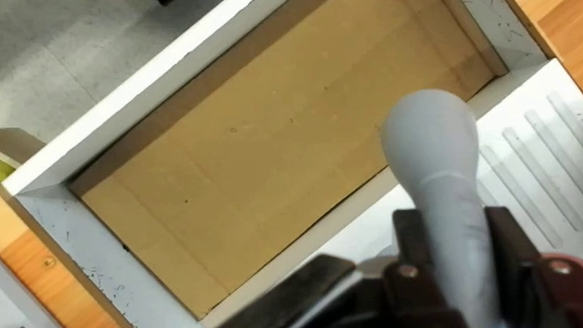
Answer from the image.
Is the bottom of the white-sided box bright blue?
No, the bottom of the box is brown, like cardboard.
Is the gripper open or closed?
The gripper looks closed around the object between its fingers.
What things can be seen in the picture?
White-sided box, grey rounded object, dark gripper, white ridged surface, orange wood, grey floor
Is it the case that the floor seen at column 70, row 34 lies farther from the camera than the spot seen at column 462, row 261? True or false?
True.
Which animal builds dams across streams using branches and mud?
A beaver
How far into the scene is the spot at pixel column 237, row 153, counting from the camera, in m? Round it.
~0.46 metres.
